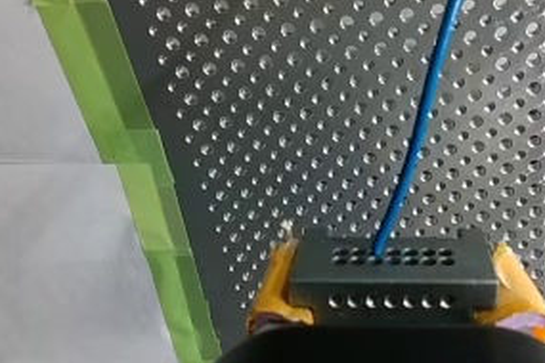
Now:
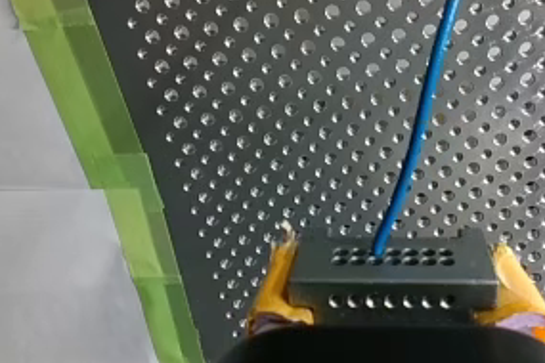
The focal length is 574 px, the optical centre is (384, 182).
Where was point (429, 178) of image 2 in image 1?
[434, 156]
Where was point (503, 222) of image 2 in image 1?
[506, 199]
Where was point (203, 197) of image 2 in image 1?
[213, 173]
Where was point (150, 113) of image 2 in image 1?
[161, 90]
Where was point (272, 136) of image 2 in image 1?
[281, 113]
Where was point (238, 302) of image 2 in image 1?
[246, 275]
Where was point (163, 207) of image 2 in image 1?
[174, 182]
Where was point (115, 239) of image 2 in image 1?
[127, 212]
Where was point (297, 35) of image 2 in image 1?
[306, 13]
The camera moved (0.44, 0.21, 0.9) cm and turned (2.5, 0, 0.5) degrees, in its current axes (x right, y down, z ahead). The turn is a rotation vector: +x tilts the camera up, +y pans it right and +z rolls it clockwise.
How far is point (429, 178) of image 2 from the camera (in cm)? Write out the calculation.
Match in image 1: (434, 156)
Lens distortion: small
With the camera's turn undone = (434, 156) rotated by (-2.5, 0, -0.5) degrees = (434, 181)
Disparity in x = 434 - 429 = 5 px, too small to triangulate
Depth by eye ≈ 41.6 cm
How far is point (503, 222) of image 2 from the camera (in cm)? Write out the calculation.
Match in image 1: (506, 199)
Lens distortion: small
With the camera's turn undone = (506, 199) rotated by (-2.5, 0, -0.5) degrees = (507, 223)
Disparity in x = 507 - 503 = 4 px, too small to triangulate
Depth by eye ≈ 43.0 cm
